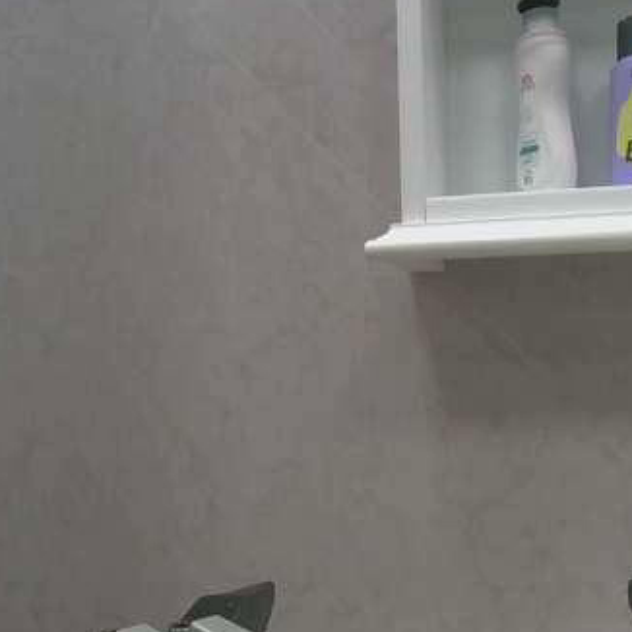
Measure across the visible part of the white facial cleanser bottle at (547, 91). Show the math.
Real span ≈ 3.5 cm
Edge pixels: (520, 91), (568, 91)
Span in pixels = 568 − 520 = 48 px
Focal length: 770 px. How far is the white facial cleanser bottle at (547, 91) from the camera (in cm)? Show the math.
Depth = focal length × real span ÷ span in pixels = 770 × 3.5 ÷ 48 = 56.1 cm
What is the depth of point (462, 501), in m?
0.636
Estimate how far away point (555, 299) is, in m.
0.600
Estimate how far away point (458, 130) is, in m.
0.610
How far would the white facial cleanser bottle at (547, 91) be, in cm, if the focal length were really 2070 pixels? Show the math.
Depth = focal length × real span ÷ span in pixels = 2070 × 3.5 ÷ 48 = 150.9 cm
